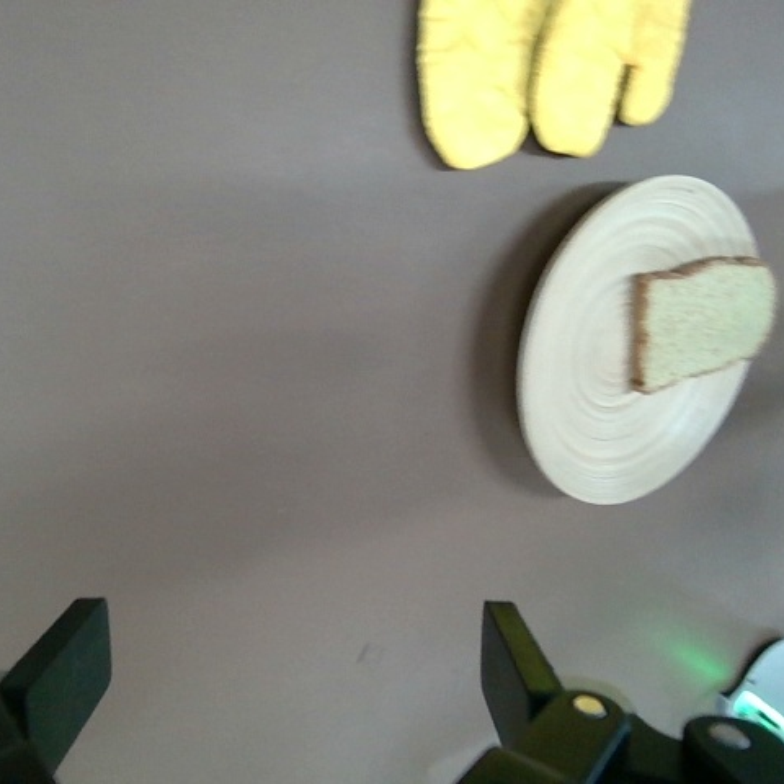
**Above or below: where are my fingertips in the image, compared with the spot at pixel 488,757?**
above

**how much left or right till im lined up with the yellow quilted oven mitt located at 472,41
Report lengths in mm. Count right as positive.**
106

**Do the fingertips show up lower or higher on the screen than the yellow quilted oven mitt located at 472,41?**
lower

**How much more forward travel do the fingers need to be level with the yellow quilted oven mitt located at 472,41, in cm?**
30.3

